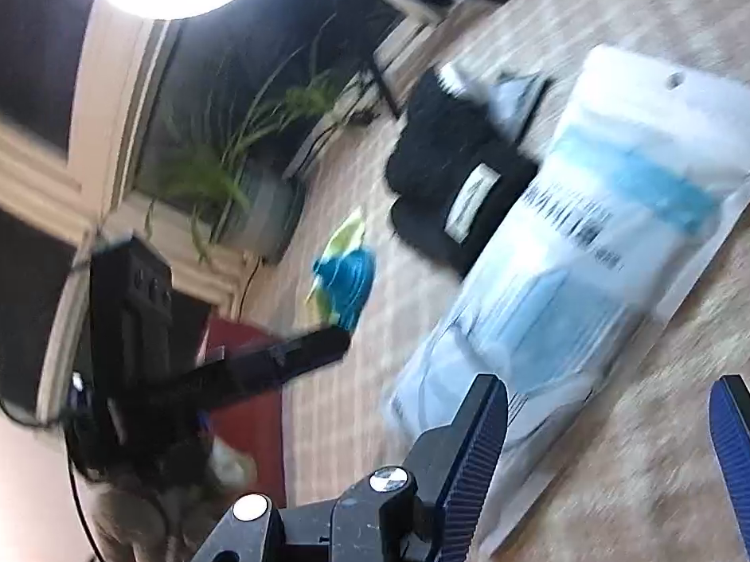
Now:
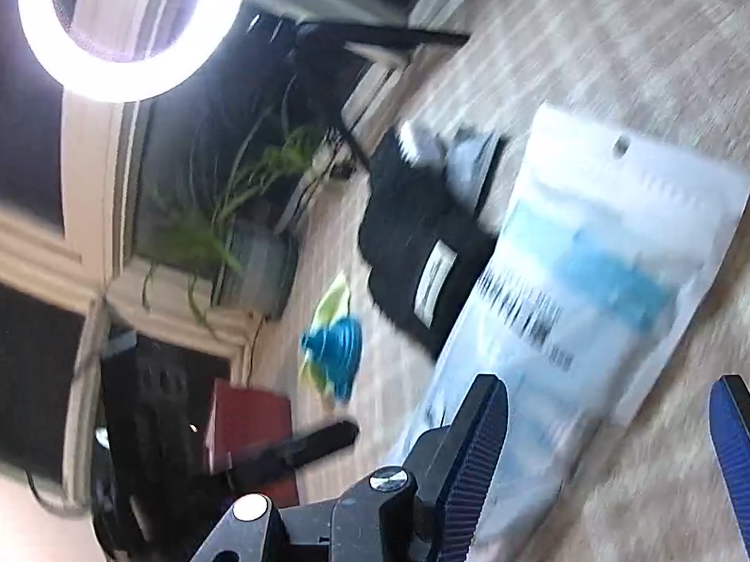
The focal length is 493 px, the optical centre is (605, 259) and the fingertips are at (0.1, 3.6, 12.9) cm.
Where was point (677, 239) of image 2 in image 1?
[725, 155]
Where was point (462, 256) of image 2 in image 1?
[504, 178]
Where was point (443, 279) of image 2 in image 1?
[482, 197]
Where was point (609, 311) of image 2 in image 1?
[658, 216]
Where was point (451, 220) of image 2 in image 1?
[491, 148]
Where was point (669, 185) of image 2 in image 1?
[718, 112]
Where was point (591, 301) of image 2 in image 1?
[641, 207]
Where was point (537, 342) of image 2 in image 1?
[584, 243]
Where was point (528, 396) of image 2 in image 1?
[569, 294]
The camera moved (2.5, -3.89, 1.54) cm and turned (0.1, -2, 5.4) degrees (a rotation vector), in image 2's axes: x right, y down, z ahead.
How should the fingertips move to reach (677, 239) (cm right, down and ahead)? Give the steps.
In image 1: (725, 155)
Lens distortion: small
Corrected for the turn = (725, 155) rotated by (-0.1, 2, -5.4) degrees = (733, 143)
Parallax in y = 143 - 239 = -96 px
Pixels from centre = 143 - 259 = -116 px
Depth = (focal length * move down - pixels from centre * move ahead) / parallax = (493 * (-3.89) - (-116) * 1.54) / (-96) = (-1917.77 - (-178.64)) / (-96) = -1739.13 / (-96) = 18.1 cm
Right of the camera = (x - centre x) * depth / focal length = (677 - 605) * 18.1 / 493 = 2.6 cm
Down from the camera = (y - centre y) * depth / focal length = (239 - 259) * 18.1 / 493 = -0.7 cm
From the fingertips = (right, down, depth) - fingertips = (2.6, -0.7, 18.1) - (0.1, 3.6, 12.9) = (2.5, -4.3, 5.2) cm
Would closing now pinch that exact spot? no
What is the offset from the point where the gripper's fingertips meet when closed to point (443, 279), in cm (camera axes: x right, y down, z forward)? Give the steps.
In image 1: (482, 197)
Lens distortion: small
Corrected for the turn = (482, 197) rotated by (-0.1, 2, -5.4) degrees = (495, 209)
Parallax in y = 209 - 279 = -70 px
Pixels from centre = 209 - 259 = -50 px
Depth = (focal length * move down - pixels from centre * move ahead) / parallax = (493 * (-3.89) - (-50) * 1.54) / (-70) = (-1917.77 - (-77)) / (-70) = -1840.77 / (-70) = 26.3 cm
Right of the camera ~ -9.0 cm
Down from the camera ~ 1.1 cm
From the fingertips = (right, down, depth) - fingertips = (-9.0, 1.1, 26.3) - (0.1, 3.6, 12.9) = (-9.1, -2.5, 13.4) cm
Would closing now pinch that exact spot? no
